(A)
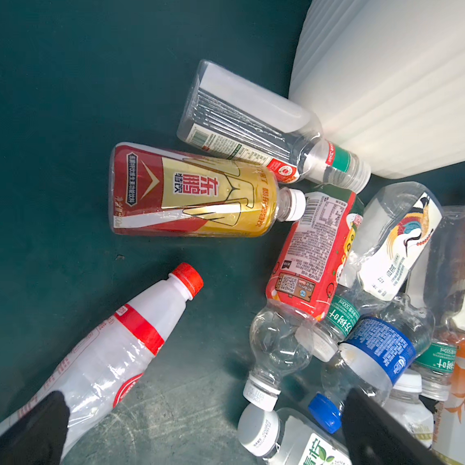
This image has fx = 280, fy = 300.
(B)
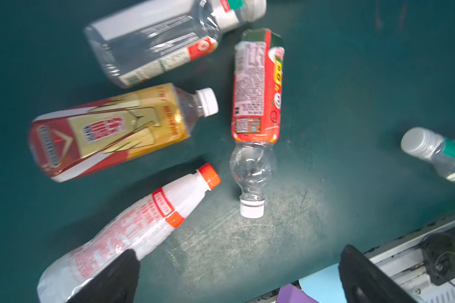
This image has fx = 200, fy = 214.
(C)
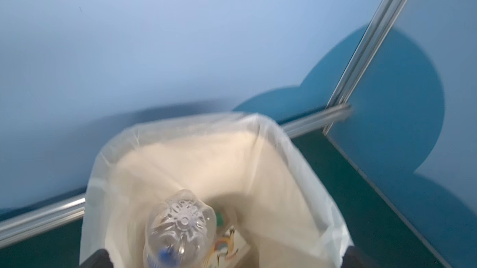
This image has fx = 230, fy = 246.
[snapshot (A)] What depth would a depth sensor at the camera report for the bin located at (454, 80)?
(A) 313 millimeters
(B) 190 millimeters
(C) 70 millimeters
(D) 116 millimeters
B
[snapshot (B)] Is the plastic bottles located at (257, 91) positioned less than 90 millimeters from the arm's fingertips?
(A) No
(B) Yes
A
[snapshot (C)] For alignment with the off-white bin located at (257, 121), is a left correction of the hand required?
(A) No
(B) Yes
A
